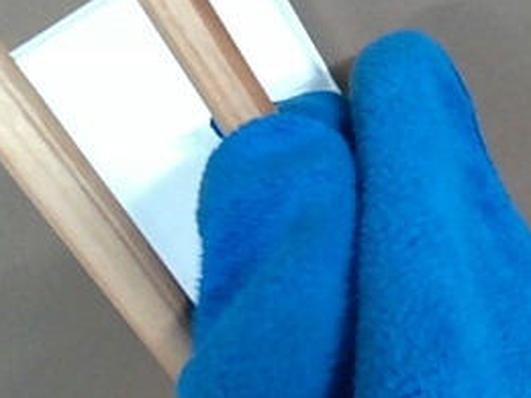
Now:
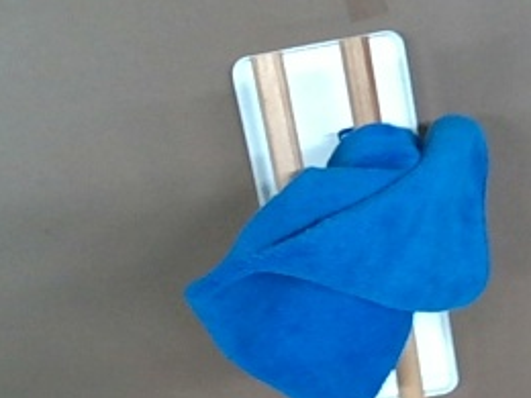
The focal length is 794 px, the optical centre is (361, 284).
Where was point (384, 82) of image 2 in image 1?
[244, 19]
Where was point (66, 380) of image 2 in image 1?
out of view
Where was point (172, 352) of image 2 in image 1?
out of view
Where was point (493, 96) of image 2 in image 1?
out of view
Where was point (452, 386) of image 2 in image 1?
out of view
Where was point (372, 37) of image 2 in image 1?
out of view
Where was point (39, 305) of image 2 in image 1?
out of view
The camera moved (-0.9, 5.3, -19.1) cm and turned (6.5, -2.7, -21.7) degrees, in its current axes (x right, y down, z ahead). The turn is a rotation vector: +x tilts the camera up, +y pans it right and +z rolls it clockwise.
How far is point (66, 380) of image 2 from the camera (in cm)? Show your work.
Same point in image 1: out of view, so can't triangulate
Depth by eye ≈ 54.0 cm
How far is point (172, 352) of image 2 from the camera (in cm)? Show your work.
Same point in image 1: out of view, so can't triangulate
Depth by eye ≈ 53.6 cm
